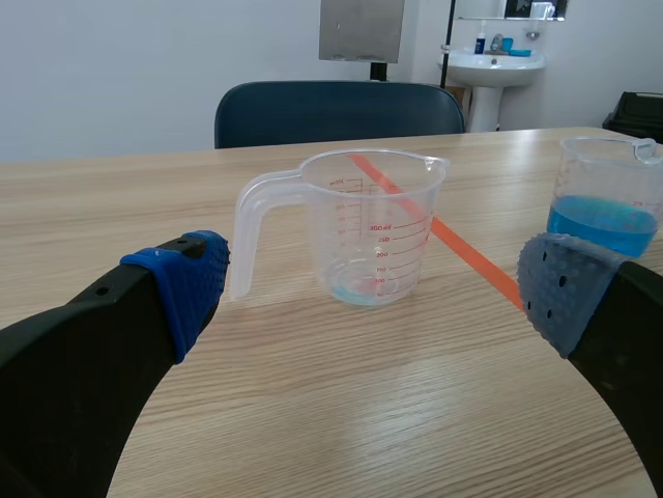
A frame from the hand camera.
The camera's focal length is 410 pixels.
How far does the point at (554,90) lie from the point of view of this shot, in metres?
2.183 m
Which is closest to the camera between the point at (192,334) and the point at (278,252)?
the point at (192,334)
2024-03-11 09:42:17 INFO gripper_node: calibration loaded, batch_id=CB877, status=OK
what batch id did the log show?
The batch id in the log is CB877.
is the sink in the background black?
No, the sink in the background is white.
Depth estimate for the blue chair at (337,109), please. Report lengths in metres.
0.693 m
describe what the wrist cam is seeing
The gripper's two dark fingers with textured pads are reaching over a light wood-grain table with clear plastic measuring cups on it, one of them holding blue liquid. An orange-red strip runs across the tabletop. Behind the table there's a dark chair, a pale wall and a white sink.
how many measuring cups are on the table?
There are two measuring cups on the table.
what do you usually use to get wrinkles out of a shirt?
A clothes iron
